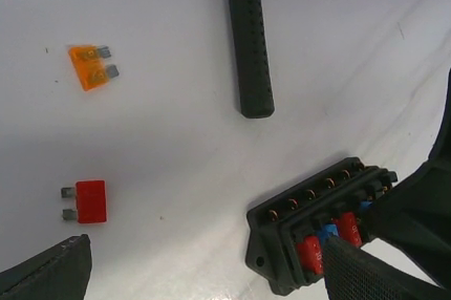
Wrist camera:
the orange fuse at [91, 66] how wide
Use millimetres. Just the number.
19

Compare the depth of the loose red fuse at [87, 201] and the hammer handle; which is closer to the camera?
loose red fuse

